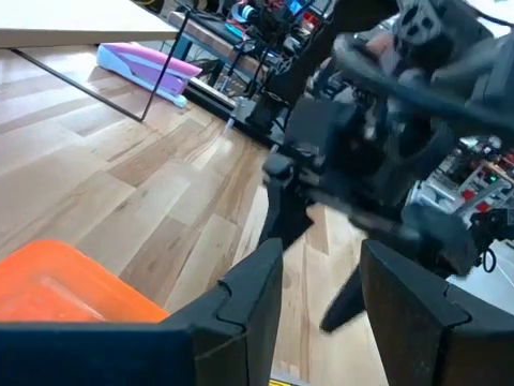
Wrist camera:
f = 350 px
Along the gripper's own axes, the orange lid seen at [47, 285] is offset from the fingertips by 17.6 cm to the left, 7.9 cm down and 9.8 cm forward.
